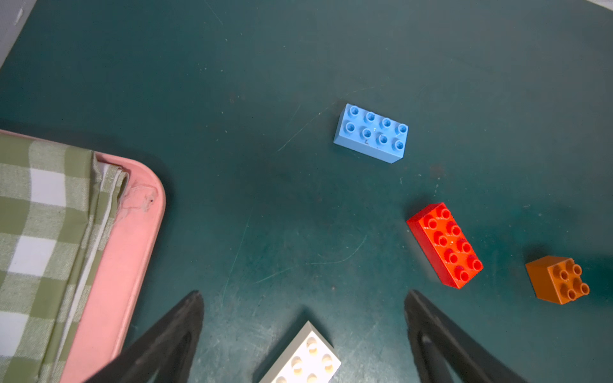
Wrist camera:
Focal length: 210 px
[INFO] shift to point the jaws at the long blue brick at (369, 133): right 0.059 m, up 0.041 m
[INFO] finger-to-pink tray at (116, 289) gap: 0.150 m
[INFO] lateral gap from the jaws to the orange block at (554, 273): right 0.229 m
[INFO] the orange block at (554, 273) ahead of fingertips along the gripper's axis: 0.078 m
